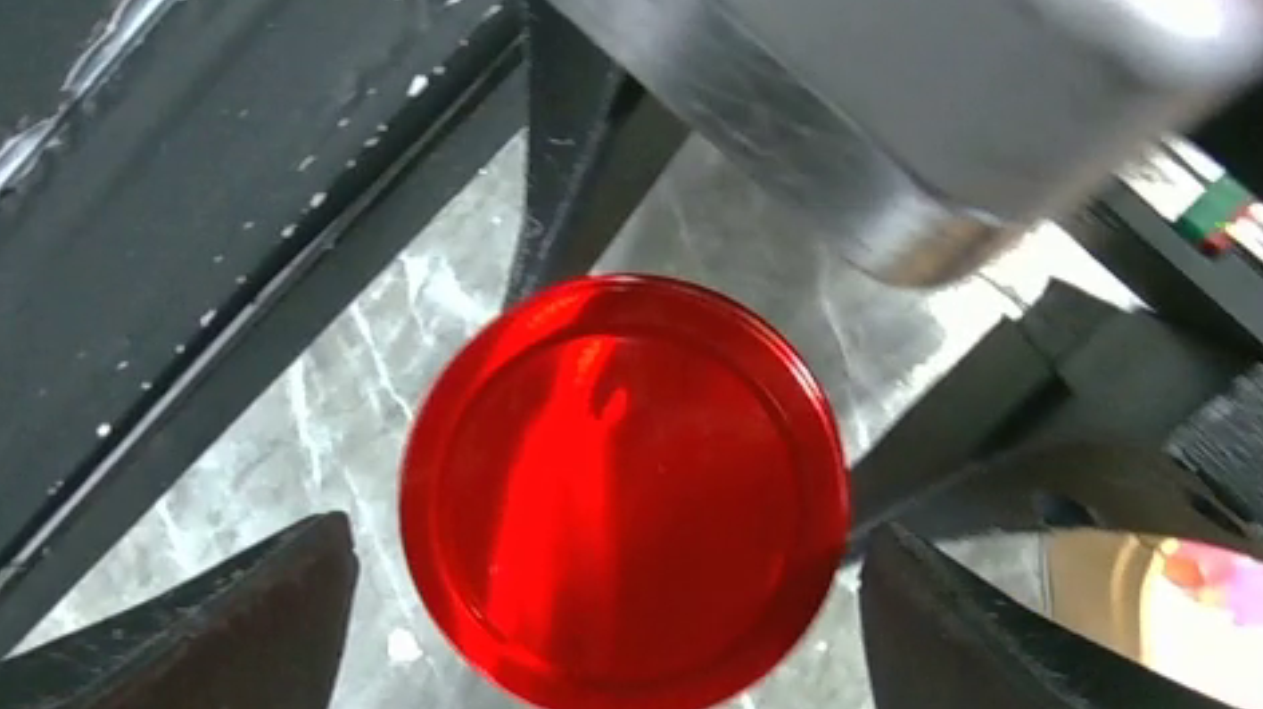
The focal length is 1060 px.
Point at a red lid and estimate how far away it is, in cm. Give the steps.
Location: (622, 496)
Edge pixels: (466, 659), (784, 341)
Size in pixels = sqrt((784 - 466)**2 + (659 - 341)**2) = 450 px
Real size ~ 6.2 cm
Depth = focal length * real size / size in pixels = 1060 * 6.2 / 450 = 14.6 cm
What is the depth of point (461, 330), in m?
0.27
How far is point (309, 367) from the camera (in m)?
0.27
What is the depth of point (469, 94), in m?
0.26
